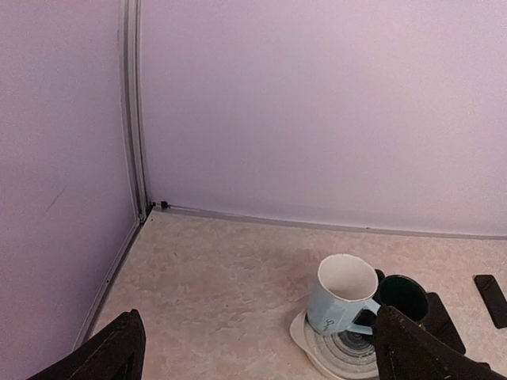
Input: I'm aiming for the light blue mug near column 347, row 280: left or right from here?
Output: right
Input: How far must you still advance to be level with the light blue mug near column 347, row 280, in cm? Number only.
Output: 21.3
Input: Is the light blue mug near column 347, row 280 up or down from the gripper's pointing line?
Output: down
